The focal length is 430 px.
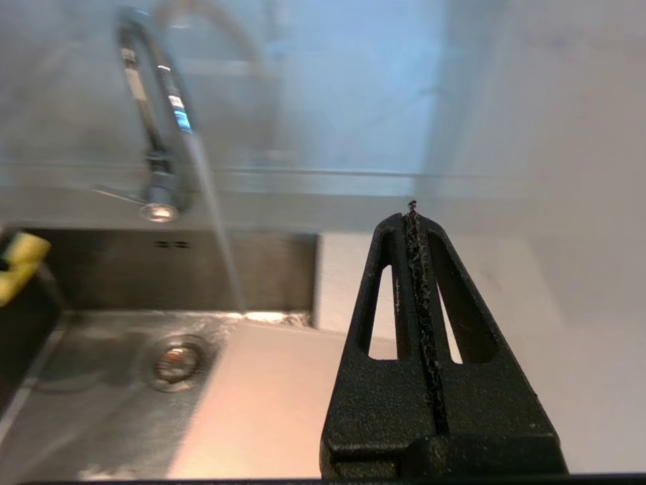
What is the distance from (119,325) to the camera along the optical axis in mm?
854

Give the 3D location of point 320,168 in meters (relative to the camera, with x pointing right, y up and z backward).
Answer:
(-0.003, 0.128, -0.768)

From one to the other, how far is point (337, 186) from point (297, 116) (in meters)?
0.144

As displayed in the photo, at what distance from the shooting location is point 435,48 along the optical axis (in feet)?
2.025

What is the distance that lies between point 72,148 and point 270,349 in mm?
508

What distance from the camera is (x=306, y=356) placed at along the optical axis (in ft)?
1.805

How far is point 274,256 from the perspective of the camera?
0.763m

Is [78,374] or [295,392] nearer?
[295,392]

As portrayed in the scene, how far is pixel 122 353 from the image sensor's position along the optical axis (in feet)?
2.661

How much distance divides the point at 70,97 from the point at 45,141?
107mm

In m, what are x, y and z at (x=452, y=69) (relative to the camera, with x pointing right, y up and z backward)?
(0.169, 0.226, -0.558)

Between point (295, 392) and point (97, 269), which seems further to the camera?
point (97, 269)

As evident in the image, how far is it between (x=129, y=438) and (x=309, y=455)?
0.349 m

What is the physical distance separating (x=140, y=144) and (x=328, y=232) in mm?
345

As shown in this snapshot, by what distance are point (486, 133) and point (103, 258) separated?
66.1 cm

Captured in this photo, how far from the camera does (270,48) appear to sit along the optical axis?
0.639m

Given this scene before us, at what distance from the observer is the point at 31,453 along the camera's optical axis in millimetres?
685

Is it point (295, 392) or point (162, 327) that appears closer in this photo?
point (295, 392)

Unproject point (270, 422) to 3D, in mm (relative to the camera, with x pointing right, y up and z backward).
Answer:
(-57, -199, -492)

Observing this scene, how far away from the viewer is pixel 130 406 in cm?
72.1

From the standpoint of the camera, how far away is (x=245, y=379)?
20.98 inches
